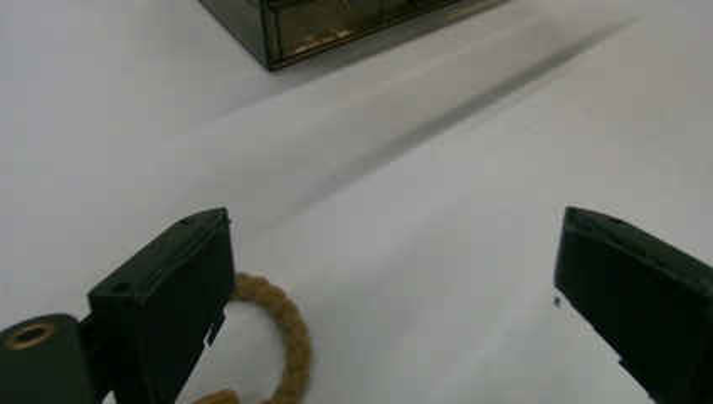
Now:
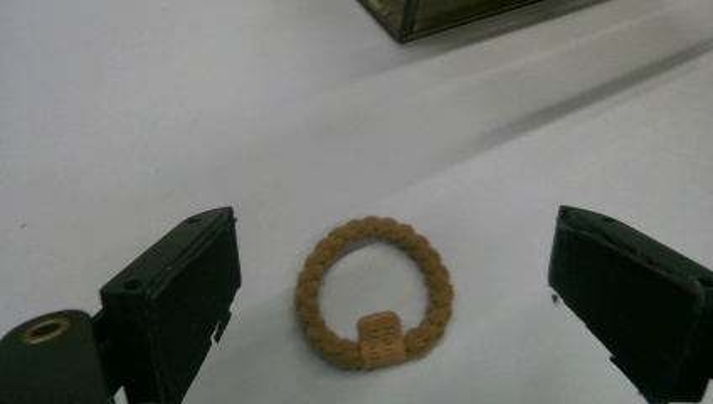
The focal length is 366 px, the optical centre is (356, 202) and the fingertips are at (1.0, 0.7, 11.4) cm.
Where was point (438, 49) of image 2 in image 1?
[312, 74]
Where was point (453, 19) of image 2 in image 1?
[326, 41]
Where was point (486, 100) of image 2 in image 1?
[363, 122]
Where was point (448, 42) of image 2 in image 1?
[323, 66]
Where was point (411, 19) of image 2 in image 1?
[274, 46]
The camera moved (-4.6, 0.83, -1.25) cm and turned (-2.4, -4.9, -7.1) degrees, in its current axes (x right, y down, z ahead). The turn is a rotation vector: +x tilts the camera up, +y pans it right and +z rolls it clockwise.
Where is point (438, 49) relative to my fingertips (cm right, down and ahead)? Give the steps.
In image 1: (312, 74)
Lens distortion: small
Corrected for the turn = (312, 74) rotated by (2.4, 4.9, 7.1) degrees = (360, 55)
Disparity in x = 360 − 438 = -78 px
Pixels from centre = 360 − 356 = 4 px
Depth = (focal length × move right − pixels from centre × move ahead) / disparity = (366 × (-4.6) − 4 × (-1.25)) / (-78) = (-1683.6 − (-5)) / (-78) = -1678.6 / (-78) = 21.5 cm
Right of the camera = (x − centre x) × depth / focal length = (438 − 356) × 21.5 / 366 = 4.8 cm
Down from the camera = (y − centre y) × depth / focal length = (49 − 202) × 21.5 / 366 = -9.0 cm
Offset = (right, down, depth) − fingertips = (4.8, -9.0, 21.5) − (1.0, 0.7, 11.4) = (3.8, -9.7, 10.1) cm
If I closed now, would that point be between the fingertips? no
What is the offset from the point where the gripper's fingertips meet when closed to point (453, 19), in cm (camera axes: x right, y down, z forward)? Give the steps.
In image 1: (326, 41)
Lens distortion: small
Corrected for the turn = (326, 41) rotated by (2.4, 4.9, 7.1) degrees = (378, 22)
Disparity in x = 378 − 453 = -75 px
Pixels from centre = 378 − 356 = 22 px
Depth = (focal length × move right − pixels from centre × move ahead) / disparity = (366 × (-4.6) − 22 × (-1.25)) / (-75) = (-1683.6 − (-27.5)) / (-75) = -1656.1 / (-75) = 22.1 cm
Right of the camera = (x − centre x) × depth / focal length = (453 − 356) × 22.1 / 366 = 5.9 cm
Down from the camera = (y − centre y) × depth / focal length = (19 − 202) × 22.1 / 366 = -11.1 cm
Offset = (right, down, depth) − fingertips = (5.9, -11.1, 22.1) − (1.0, 0.7, 11.4) = (4.9, -11.8, 10.7) cm
If I closed now, would that point be between the fingertips? no
